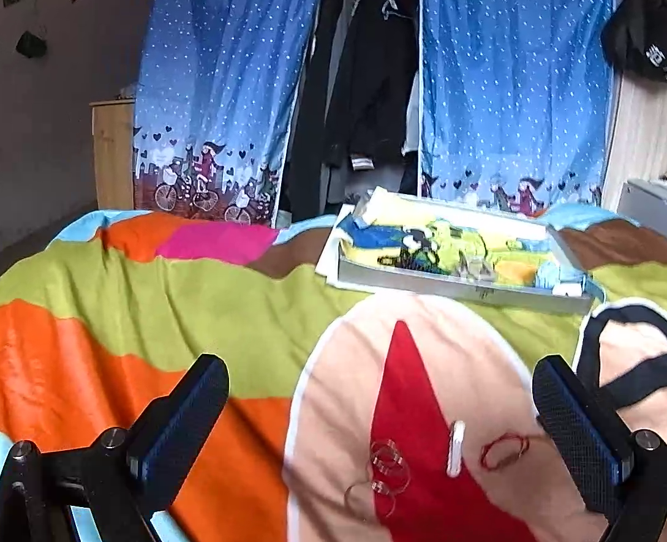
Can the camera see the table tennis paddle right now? no
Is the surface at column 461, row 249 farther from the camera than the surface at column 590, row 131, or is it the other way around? surface at column 590, row 131
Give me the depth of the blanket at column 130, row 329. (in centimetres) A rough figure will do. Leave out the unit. 42
